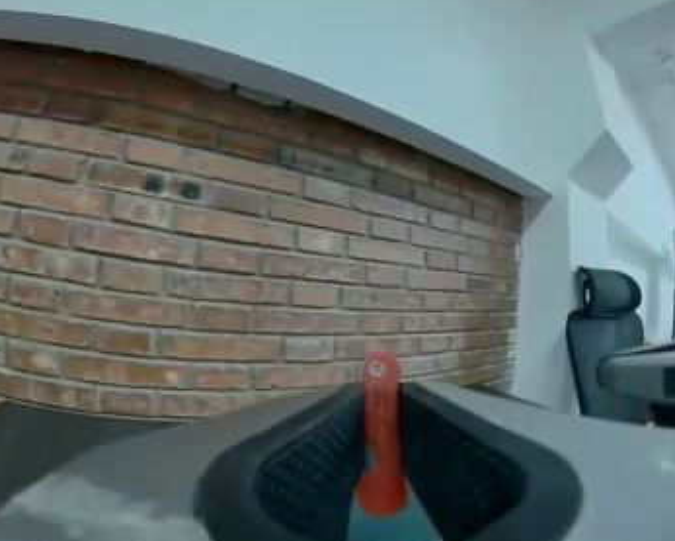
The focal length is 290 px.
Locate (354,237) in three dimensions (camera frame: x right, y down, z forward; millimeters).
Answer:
(38, -75, 668)

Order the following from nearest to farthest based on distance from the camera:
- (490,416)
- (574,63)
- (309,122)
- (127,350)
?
(490,416)
(127,350)
(309,122)
(574,63)

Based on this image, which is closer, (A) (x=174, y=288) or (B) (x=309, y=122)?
(A) (x=174, y=288)

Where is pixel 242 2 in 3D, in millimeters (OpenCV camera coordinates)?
(-189, -483, 404)

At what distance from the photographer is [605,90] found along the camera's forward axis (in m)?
0.668

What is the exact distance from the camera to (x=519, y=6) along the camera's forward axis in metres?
0.784

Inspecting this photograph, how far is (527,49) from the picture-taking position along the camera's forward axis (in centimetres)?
77.7

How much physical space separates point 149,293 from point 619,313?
4.235 ft

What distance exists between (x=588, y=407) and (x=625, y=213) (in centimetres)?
119.9

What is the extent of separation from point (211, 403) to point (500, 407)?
1.944ft

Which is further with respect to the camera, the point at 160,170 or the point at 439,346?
the point at 439,346

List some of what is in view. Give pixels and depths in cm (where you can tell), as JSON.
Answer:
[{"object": "red scraper", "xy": [387, 536]}, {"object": "knife", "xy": [383, 436], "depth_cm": 10.7}]

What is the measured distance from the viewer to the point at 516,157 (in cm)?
72.6

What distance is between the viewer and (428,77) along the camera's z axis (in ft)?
1.904

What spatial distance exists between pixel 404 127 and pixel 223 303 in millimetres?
534

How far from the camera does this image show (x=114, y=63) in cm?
43.3

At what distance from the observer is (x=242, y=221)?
1.857 feet

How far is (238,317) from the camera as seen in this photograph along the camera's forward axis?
22.35 inches
